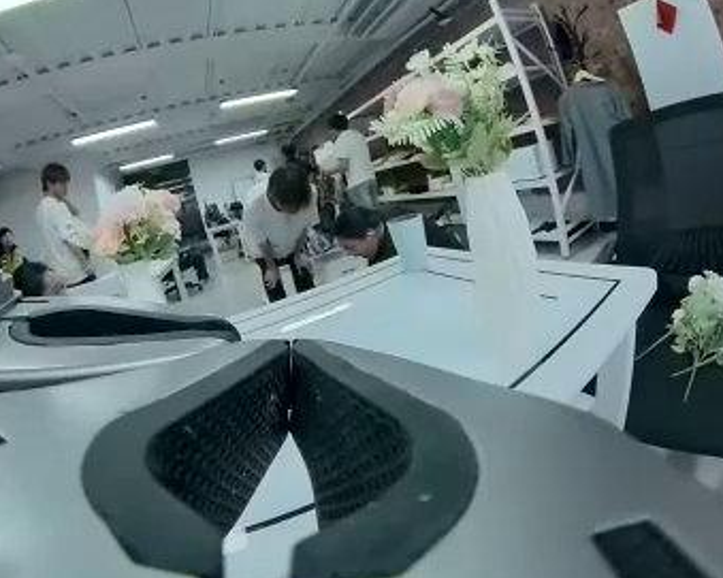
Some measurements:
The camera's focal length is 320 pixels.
pixel of the tall white vase - (497, 244)
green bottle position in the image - not in view
